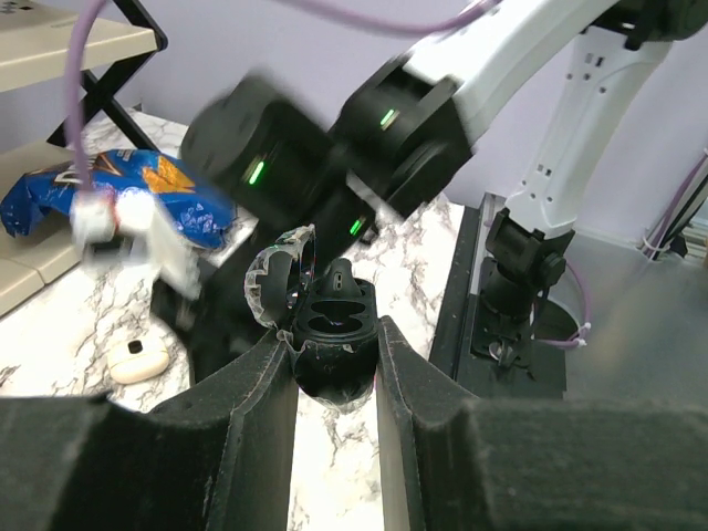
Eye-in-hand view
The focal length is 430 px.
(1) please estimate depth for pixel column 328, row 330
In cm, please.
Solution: Approx. 12.7 cm
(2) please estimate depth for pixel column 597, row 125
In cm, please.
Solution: Approx. 38.3 cm
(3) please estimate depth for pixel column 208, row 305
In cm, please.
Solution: Approx. 27.2 cm
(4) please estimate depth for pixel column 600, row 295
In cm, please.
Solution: Approx. 63.6 cm
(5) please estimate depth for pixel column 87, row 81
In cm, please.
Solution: Approx. 61.0 cm
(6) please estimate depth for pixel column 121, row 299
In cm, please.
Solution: Approx. 49.4 cm
